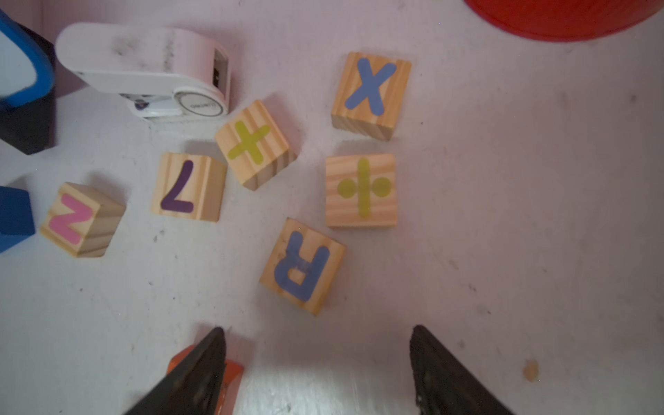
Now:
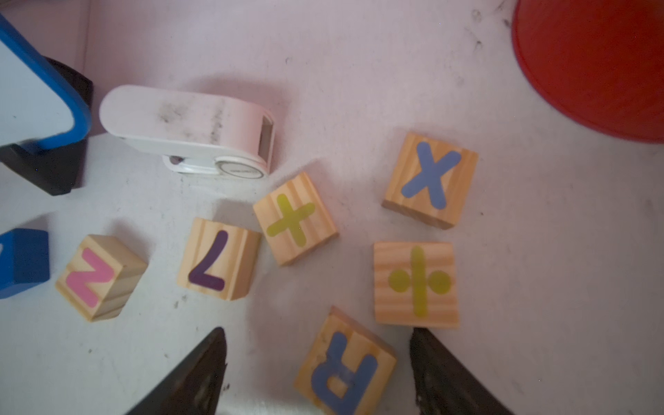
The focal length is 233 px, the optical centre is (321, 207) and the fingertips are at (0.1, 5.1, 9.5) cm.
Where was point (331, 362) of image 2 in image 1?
[290, 257]
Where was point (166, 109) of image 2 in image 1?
[119, 42]
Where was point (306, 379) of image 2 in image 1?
[270, 274]
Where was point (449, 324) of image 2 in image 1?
[390, 221]
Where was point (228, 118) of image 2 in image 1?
[179, 47]
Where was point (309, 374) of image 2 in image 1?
[271, 270]
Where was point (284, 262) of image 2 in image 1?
[245, 181]
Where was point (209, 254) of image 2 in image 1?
[177, 182]
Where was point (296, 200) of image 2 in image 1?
[252, 125]
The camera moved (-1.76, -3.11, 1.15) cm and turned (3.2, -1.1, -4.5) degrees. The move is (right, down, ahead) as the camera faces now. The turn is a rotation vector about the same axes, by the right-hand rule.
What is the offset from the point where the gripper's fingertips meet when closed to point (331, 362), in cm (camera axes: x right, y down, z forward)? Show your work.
Same point in image 1: (290, 257)
Lens distortion: small
Corrected for the turn = (290, 257) rotated by (-3.2, 1.1, 4.5) degrees = (290, 268)
Shift in y = 268 - 362 = -94 px
Pixels from centre = 268 - 207 = 61 px
Depth = (focal length * move down - pixels from centre * move ahead) / shift = (233 * (-3.11) - 61 * 1.15) / (-94) = (-724.63 - 70.15) / (-94) = -794.78 / (-94) = 8.5 cm
Right of the camera: about 0.4 cm
Down from the camera: about 5.3 cm
From the fingertips = (right, down, depth) - fingertips = (0.4, 5.3, 8.5) - (0.1, 5.1, 9.5) = (0.3, 0.2, -1.0) cm
Is that point where the fingertips would close? yes
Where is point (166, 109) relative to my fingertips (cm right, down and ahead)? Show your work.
Same point in image 1: (119, 42)
Lens distortion: small
Corrected for the turn = (119, 42) rotated by (-3.2, 1.1, 4.5) degrees = (146, 49)
Shift in y = 49 - 109 = -60 px
Pixels from centre = 49 - 207 = -158 px
Depth = (focal length * move down - pixels from centre * move ahead) / shift = (233 * (-3.11) - (-158) * 1.15) / (-60) = (-724.63 - (-181.7)) / (-60) = -542.93 / (-60) = 9.0 cm
Right of the camera: about -6.0 cm
Down from the camera: about -3.6 cm
From the fingertips = (right, down, depth) - fingertips = (-6.0, -3.6, 9.0) - (0.1, 5.1, 9.5) = (-6.1, -8.7, -0.5) cm
Is that point where the fingertips would close? no
